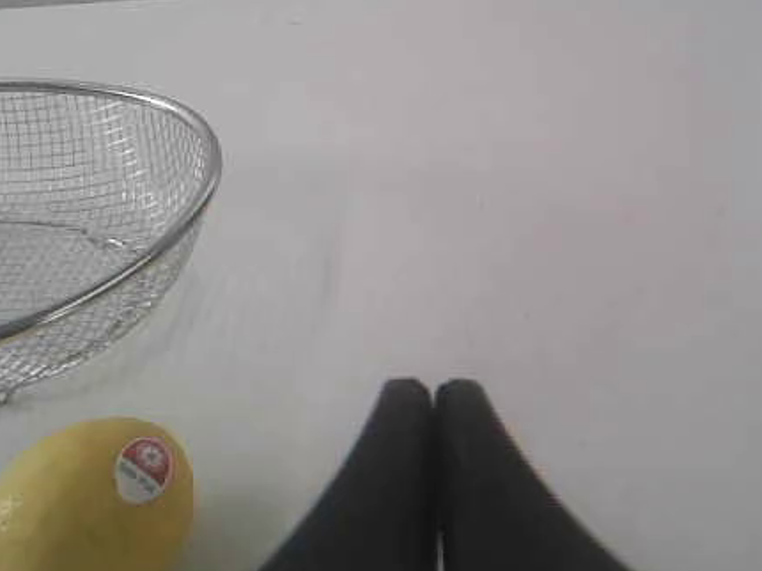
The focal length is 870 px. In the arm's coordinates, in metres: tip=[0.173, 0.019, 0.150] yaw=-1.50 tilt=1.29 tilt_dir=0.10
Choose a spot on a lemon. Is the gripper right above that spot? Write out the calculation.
Lemon: at (89, 520)
Going straight down, the gripper lands: below the image
Offset right in the image: about -0.100 m
Offset up in the image: about 0.070 m
Image right, in the arm's axes = (cos(yaw), sin(yaw)) = (cos(-1.50), sin(-1.50)) = (0.071, -0.997)
Image up, in the arm's axes = (-sin(yaw), cos(yaw)) = (0.997, 0.071)
Move = offset right * image right + offset up * image up = -0.100 * (0.071, -0.997) + 0.070 * (0.997, 0.071) = (0.063, 0.105) m
Goal = tip + move = (0.173, 0.019) + (0.063, 0.105) = (0.236, 0.124) m
Length of the move = sqrt(0.063^2 + 0.105^2) = 0.122 m
Lined up (within 0.02 m)? 0.122 >= 0.02, so no
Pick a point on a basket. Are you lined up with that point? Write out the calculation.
Basket: at (202, 172)
Going straight down, the gripper lands: below the image
Offset right in the image: about -0.099 m
Offset up in the image: about 0.232 m
Image right, in the arm's axes = (cos(yaw), sin(yaw)) = (cos(-1.50), sin(-1.50)) = (0.071, -0.997)
Image up, in the arm's axes = (-sin(yaw), cos(yaw)) = (0.997, 0.071)
Move = offset right * image right + offset up * image up = -0.099 * (0.071, -0.997) + 0.232 * (0.997, 0.071) = (0.224, 0.115) m
Goal = tip + move = (0.173, 0.019) + (0.224, 0.115) = (0.397, 0.134) m
Length of the move = sqrt(0.224^2 + 0.115^2) = 0.252 m
Lined up (within 0.02 m)? 0.252 >= 0.02, so no
